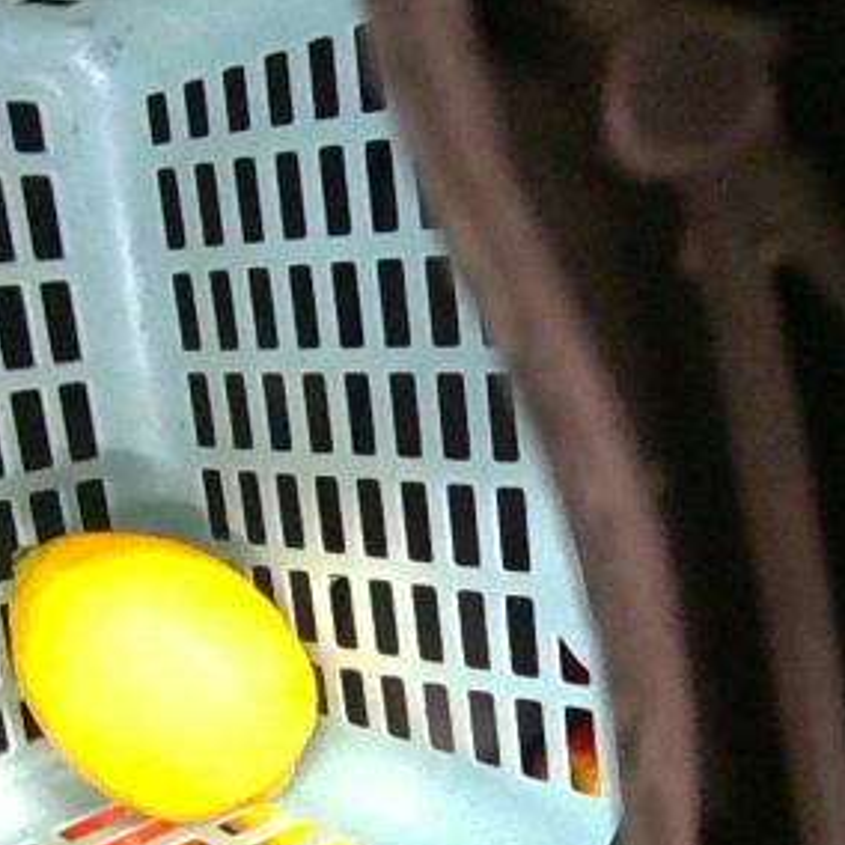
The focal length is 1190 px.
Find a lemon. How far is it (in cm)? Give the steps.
Pixel: (165, 676)
Edges: (36, 548), (278, 790)
Apparent size = sqrt((278 - 36)**2 + (790 - 548)**2) = 342 px
True size ~ 8.6 cm
Distance = focal length * true size / apparent size = 1190 * 8.6 / 342 = 29.9 cm
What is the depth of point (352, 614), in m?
0.317
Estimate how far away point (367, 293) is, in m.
0.279
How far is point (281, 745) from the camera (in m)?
0.311
